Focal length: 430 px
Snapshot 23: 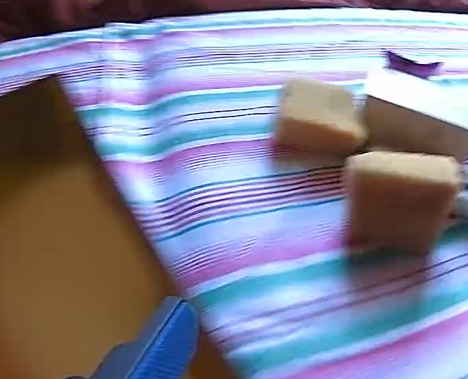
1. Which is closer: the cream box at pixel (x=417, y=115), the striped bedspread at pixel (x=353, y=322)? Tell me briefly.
Going with the striped bedspread.
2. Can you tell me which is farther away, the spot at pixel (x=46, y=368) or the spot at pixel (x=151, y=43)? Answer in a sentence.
The farther one is the spot at pixel (x=151, y=43).
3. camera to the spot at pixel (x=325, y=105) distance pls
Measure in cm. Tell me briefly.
Around 30.6 cm.
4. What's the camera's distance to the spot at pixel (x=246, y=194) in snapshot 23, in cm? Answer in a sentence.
Its depth is about 28.8 cm.
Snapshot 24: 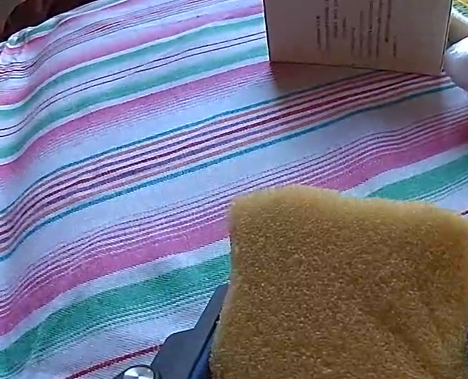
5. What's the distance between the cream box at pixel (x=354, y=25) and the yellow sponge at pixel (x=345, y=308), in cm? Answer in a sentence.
The distance is about 15.7 cm.
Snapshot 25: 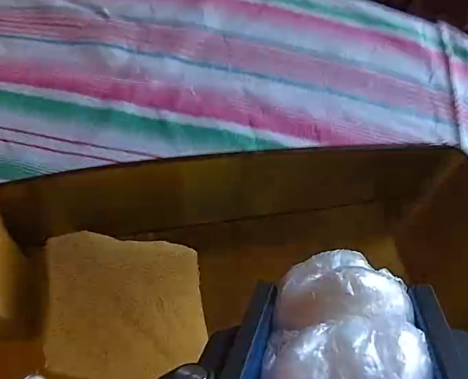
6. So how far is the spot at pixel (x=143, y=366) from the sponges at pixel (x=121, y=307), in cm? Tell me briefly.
2.2 cm or so.
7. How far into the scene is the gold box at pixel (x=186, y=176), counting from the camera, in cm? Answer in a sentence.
It's 16.2 cm away.
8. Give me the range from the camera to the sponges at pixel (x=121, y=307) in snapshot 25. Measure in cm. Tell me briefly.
Roughly 14.3 cm.
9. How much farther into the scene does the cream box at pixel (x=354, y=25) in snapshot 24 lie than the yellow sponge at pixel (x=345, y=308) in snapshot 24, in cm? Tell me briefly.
10.9 cm.
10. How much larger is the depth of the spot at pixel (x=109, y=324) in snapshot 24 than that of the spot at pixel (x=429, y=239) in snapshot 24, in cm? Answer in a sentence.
Depth difference is 4.5 cm.
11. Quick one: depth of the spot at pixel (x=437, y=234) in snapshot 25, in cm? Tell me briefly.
18.4 cm or so.
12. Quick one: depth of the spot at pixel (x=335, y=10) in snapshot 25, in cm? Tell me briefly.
Looks like 28.2 cm.
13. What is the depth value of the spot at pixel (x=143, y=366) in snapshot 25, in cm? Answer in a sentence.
I'd say 13.6 cm.
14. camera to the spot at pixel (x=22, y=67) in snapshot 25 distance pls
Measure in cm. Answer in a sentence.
I'd estimate 24.3 cm.
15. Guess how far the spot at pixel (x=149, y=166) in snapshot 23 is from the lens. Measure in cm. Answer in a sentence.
Its depth is about 31.0 cm.
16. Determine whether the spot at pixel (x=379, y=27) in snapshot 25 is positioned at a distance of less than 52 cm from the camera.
yes
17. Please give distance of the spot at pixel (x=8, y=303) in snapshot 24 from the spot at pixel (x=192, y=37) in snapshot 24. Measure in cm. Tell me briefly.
About 19.5 cm.
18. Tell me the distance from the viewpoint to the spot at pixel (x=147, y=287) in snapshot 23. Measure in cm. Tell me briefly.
24.4 cm.
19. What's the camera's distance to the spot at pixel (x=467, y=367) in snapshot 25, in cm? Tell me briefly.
Approximately 7.1 cm.
